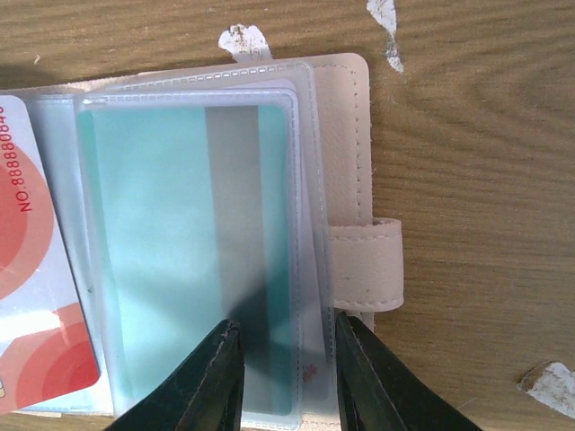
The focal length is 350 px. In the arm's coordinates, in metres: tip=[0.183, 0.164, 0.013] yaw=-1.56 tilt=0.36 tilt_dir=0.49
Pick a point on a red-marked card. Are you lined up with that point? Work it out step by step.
Red-marked card: at (47, 355)
Where the gripper would land: (290, 337)
Gap right in the image ≈ -0.074 m
Gap up in the image ≈ -0.009 m
Image right, in the arm's axes = (cos(yaw), sin(yaw)) = (cos(-1.56), sin(-1.56)) = (0.011, -1.000)
Image up, in the arm's axes = (-sin(yaw), cos(yaw)) = (1.000, 0.011)
Move = gap right × image right + gap up × image up = -0.074 × (0.011, -1.000) + (-0.009) × (1.000, 0.011) = (-0.010, 0.074) m
Goal = tip + move = (0.183, 0.164) + (-0.010, 0.074) = (0.173, 0.238) m
Distance to move = √((-0.010)² + 0.074²) = 0.075 m
Lined up (within 0.02 m)? 0.075 ≥ 0.02, so no
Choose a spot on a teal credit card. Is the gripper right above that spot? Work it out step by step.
Teal credit card: at (189, 190)
Where the gripper would land: (290, 337)
Gap right in the image ≈ -0.025 m
Gap up in the image ≈ 0.040 m
Image right, in the arm's axes = (cos(yaw), sin(yaw)) = (cos(-1.56), sin(-1.56)) = (0.011, -1.000)
Image up, in the arm's axes = (-sin(yaw), cos(yaw)) = (1.000, 0.011)
Move = gap right × image right + gap up × image up = -0.025 × (0.011, -1.000) + 0.040 × (1.000, 0.011) = (0.040, 0.025) m
Goal = tip + move = (0.183, 0.164) + (0.040, 0.025) = (0.223, 0.189) m
Distance to move = √(0.040² + 0.025²) = 0.047 m
Lined up (within 0.02 m)? 0.047 ≥ 0.02, so no
